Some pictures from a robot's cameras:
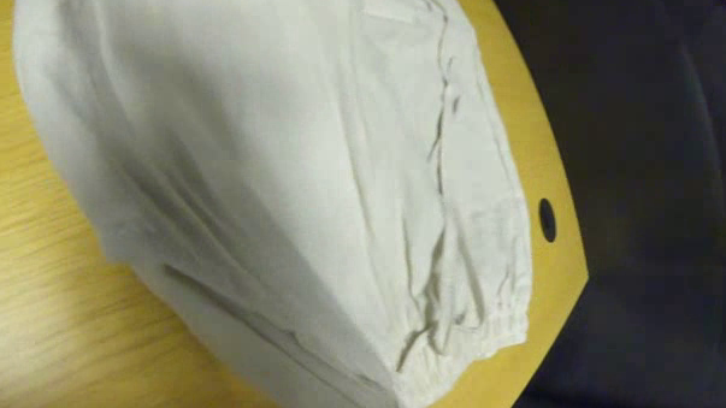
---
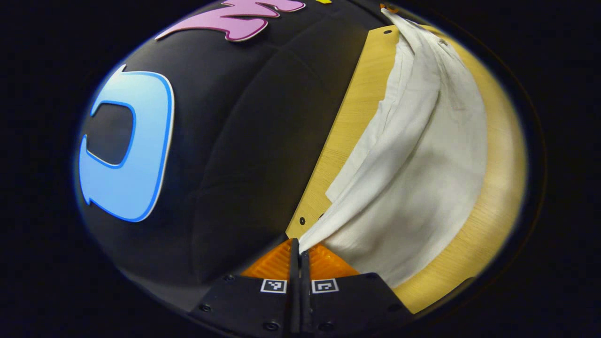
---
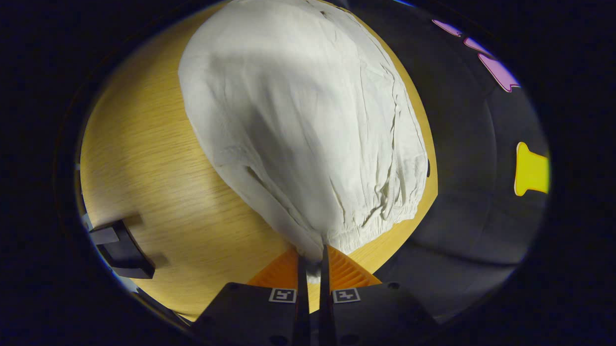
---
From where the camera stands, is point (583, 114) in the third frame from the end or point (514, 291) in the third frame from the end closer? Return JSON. {"result": "point (514, 291) in the third frame from the end"}
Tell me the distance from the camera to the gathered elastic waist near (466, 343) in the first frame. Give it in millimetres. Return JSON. {"result_mm": 227}
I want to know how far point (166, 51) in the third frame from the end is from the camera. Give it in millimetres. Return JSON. {"result_mm": 145}
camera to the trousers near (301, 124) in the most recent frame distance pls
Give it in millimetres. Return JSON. {"result_mm": 123}
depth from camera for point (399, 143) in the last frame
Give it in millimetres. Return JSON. {"result_mm": 215}
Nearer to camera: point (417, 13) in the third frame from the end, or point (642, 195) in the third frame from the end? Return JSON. {"result": "point (417, 13) in the third frame from the end"}
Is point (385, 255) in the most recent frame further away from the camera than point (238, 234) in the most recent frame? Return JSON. {"result": true}
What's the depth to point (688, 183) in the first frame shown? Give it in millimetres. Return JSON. {"result_mm": 353}
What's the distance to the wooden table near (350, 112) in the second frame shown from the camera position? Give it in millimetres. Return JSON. {"result_mm": 348}
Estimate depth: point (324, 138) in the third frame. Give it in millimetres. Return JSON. {"result_mm": 136}
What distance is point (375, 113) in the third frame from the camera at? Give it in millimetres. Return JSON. {"result_mm": 181}
